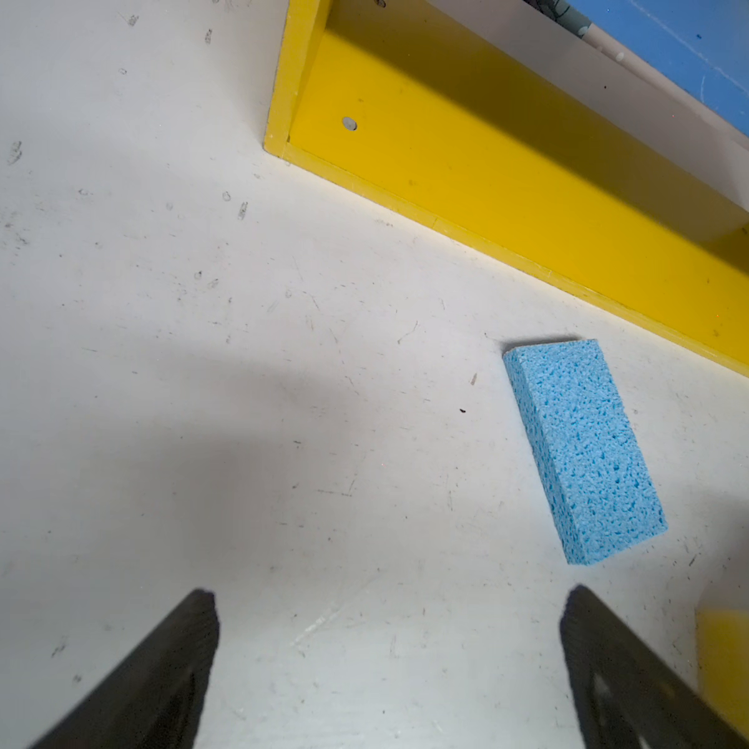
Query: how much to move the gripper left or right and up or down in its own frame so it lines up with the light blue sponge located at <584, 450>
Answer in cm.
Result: right: 11.8 centimeters, down: 6.8 centimeters
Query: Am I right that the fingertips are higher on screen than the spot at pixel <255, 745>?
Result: yes
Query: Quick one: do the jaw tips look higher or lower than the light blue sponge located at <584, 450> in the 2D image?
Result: lower
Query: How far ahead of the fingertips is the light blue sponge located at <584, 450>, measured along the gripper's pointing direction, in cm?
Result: 14.1 centimeters
